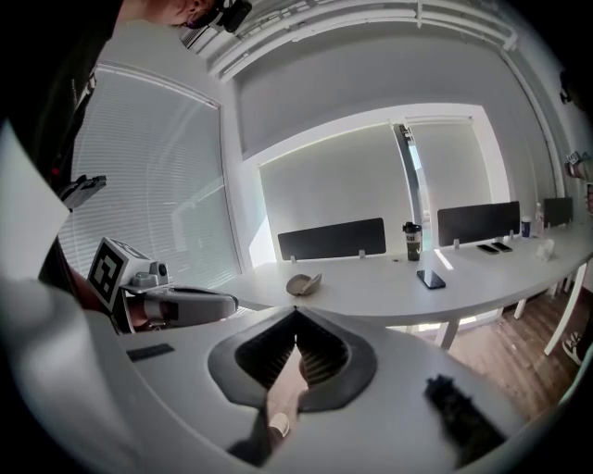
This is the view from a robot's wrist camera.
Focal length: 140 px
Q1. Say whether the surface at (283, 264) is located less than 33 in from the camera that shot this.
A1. No.

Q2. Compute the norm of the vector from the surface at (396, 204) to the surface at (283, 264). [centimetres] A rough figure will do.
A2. 101 cm.

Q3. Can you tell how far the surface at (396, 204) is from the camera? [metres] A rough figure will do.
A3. 0.92 m.

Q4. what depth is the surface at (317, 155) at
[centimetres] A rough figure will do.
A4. 111 cm.

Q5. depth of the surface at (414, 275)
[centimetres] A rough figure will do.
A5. 51 cm.

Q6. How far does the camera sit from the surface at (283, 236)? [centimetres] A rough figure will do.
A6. 113 cm.

